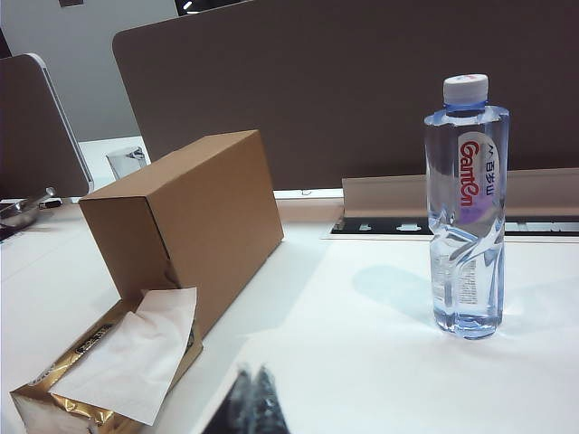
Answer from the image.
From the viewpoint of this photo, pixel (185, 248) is 423 mm away.
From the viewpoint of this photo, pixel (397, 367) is 370 mm away.
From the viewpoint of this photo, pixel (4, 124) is 923 mm away.
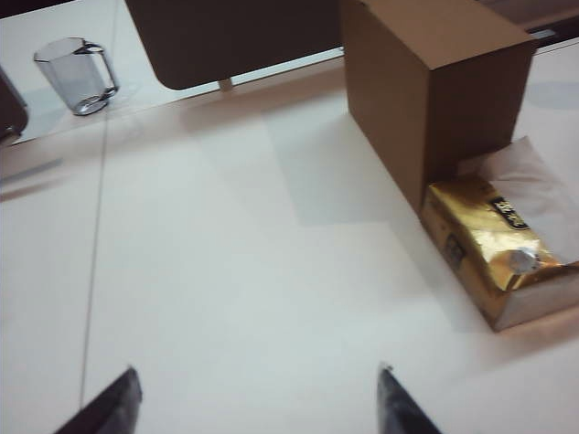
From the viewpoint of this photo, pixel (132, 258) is 474 mm away.
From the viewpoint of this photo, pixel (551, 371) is 316 mm away.
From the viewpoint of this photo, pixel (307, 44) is 677 mm away.
